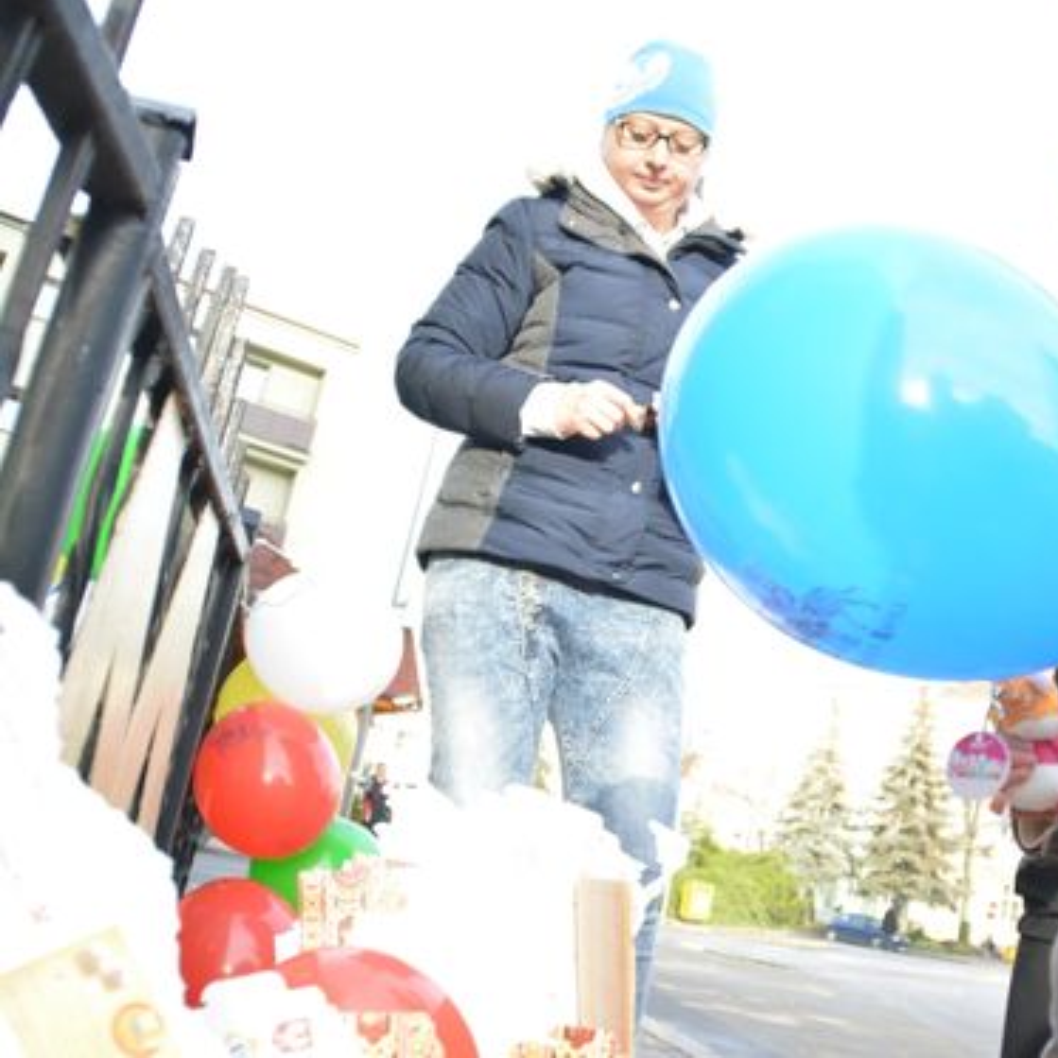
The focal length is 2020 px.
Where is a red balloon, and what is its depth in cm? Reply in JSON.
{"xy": [268, 781], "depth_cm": 274.0}
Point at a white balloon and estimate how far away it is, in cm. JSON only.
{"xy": [321, 645], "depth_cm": 289.9}
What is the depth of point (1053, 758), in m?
2.223
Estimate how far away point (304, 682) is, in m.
2.945
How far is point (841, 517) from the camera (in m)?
1.886
